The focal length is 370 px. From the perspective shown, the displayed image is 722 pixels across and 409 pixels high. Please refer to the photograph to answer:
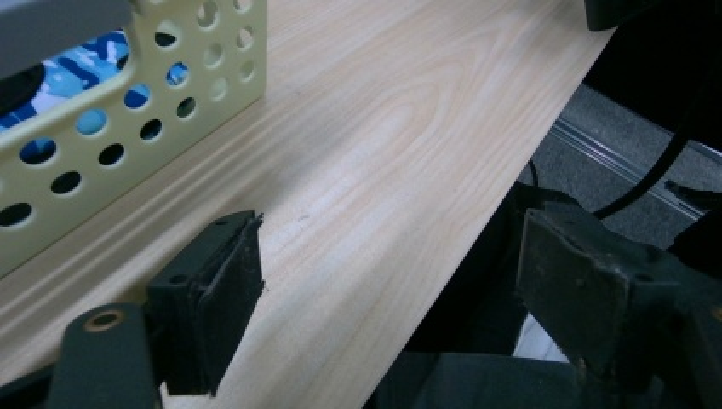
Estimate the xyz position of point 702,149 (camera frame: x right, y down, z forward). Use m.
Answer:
(1.095, -0.179, 1.178)

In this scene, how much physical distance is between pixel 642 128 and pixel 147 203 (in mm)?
1444

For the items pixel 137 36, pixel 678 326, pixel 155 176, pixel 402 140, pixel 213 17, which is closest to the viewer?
pixel 678 326

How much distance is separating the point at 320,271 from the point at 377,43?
0.142 meters

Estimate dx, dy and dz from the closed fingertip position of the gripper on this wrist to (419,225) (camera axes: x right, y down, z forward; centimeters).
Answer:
(1.5, 0.1, 4.0)

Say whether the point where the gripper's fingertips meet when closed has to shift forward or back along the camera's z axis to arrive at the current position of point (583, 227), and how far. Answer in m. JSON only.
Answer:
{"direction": "back", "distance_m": 0.029}

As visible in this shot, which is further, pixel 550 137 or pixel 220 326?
pixel 550 137

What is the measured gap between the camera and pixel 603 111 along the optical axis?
117.7 cm

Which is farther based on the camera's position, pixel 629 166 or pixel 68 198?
pixel 629 166

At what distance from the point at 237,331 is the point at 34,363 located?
0.070 metres

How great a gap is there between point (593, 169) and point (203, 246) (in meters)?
1.178

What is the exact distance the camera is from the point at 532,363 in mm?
208

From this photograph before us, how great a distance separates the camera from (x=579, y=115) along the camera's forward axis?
45.03 inches

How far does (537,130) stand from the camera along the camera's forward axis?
0.197 metres

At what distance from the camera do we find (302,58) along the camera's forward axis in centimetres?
19.4

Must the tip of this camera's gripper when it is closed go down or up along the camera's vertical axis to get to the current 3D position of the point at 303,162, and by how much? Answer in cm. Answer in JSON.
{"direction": "up", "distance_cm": 2.6}

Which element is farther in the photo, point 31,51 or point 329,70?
point 329,70

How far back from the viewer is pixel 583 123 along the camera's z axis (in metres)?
1.128

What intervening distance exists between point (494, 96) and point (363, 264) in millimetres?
129

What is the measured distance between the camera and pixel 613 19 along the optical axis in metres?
0.194

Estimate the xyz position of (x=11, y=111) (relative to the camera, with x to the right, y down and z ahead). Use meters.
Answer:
(-0.113, -0.030, 0.119)

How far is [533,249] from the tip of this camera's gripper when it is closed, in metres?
0.040

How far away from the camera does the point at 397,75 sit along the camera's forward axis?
0.200 metres

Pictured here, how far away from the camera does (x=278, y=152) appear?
0.160 meters

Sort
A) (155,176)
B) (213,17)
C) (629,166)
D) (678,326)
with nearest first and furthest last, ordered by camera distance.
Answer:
(678,326)
(213,17)
(155,176)
(629,166)

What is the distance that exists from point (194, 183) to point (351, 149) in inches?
2.65

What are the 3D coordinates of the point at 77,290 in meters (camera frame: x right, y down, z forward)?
(-0.091, 0.027, 0.117)
